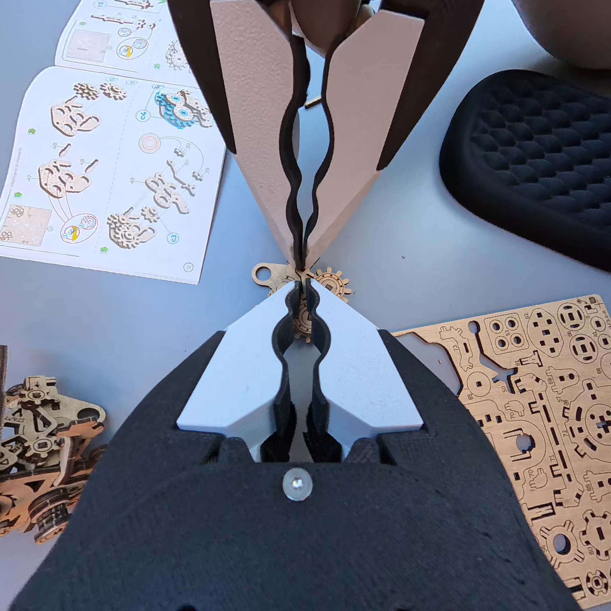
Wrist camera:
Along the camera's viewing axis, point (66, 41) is 196 millimeters out.
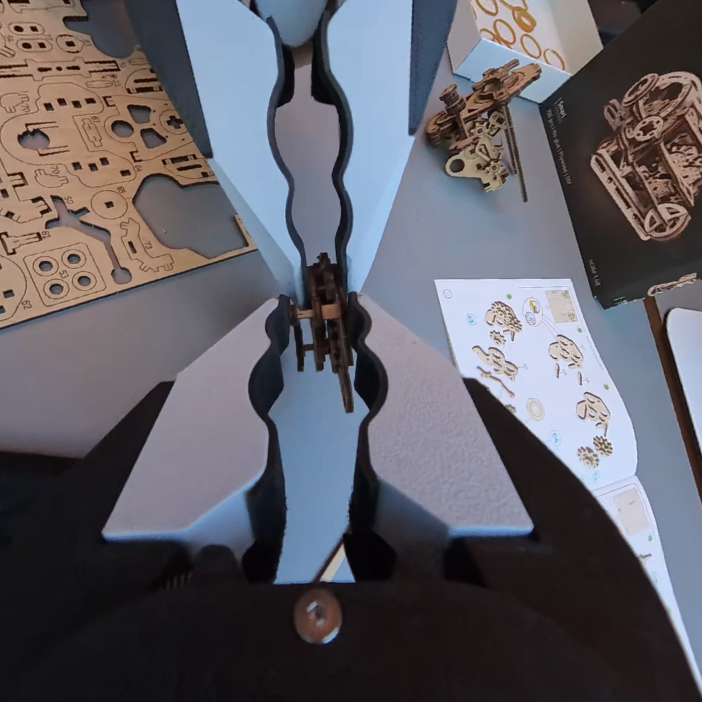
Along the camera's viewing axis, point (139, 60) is 204 millimeters out.
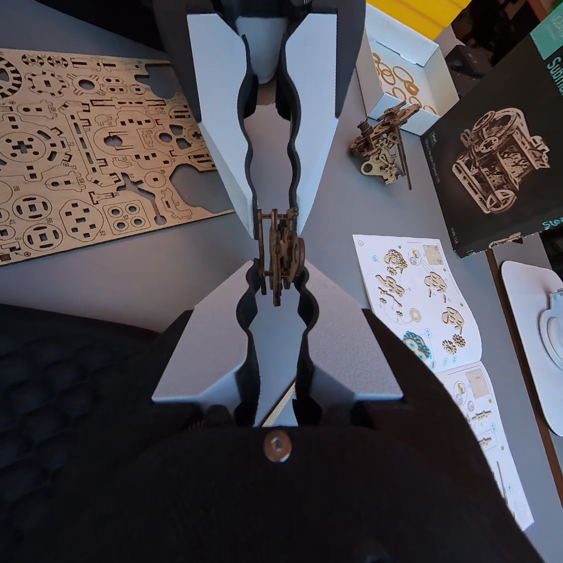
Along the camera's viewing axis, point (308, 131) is 122 millimeters out.
